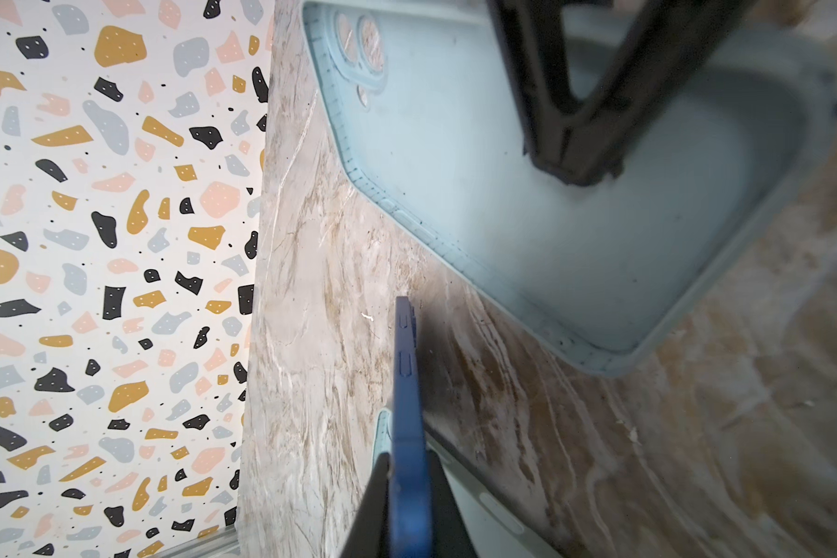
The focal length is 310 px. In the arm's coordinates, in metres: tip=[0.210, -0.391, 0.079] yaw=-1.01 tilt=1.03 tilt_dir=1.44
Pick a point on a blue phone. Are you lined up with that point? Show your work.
Blue phone: at (407, 377)
Where the gripper would land if lowered vertically: (528, 429)
Gap right in the image ≈ -0.001 m
Gap up in the image ≈ 0.027 m
Image right, in the arm's axes = (cos(yaw), sin(yaw)) = (cos(-1.01), sin(-1.01)) = (0.532, -0.847)
Image up, in the arm's axes = (-sin(yaw), cos(yaw)) = (0.847, 0.532)
Move = gap right · image right + gap up · image up = -0.001 · (0.532, -0.847) + 0.027 · (0.847, 0.532) = (0.022, 0.015) m
Target = tip + move = (0.210, -0.391) + (0.022, 0.015) = (0.232, -0.376) m
Length of the move = √(0.022² + 0.015²) = 0.027 m
Lined up (within 0.02 m)? 0.027 ≥ 0.02, so no
